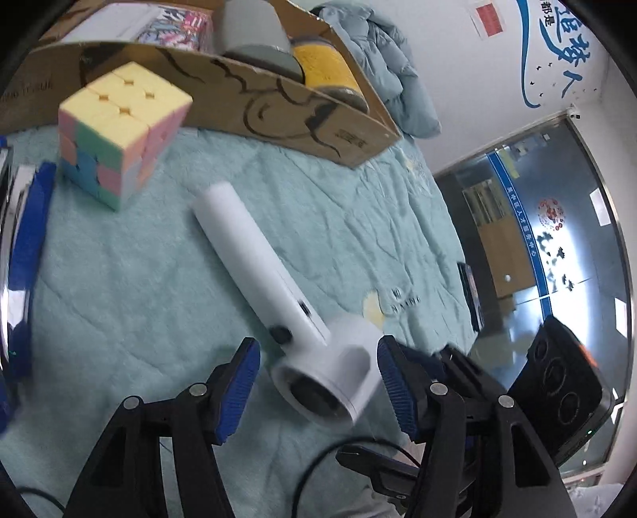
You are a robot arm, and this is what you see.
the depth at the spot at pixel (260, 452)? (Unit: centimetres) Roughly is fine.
12 centimetres
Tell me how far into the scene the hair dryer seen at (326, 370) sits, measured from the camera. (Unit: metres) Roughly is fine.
0.12 metres
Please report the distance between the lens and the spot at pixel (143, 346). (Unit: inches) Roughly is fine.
4 inches
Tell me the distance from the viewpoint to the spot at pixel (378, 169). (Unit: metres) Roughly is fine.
0.33 metres
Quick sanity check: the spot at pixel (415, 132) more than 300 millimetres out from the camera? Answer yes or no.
Yes
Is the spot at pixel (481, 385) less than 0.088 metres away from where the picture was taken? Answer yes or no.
No
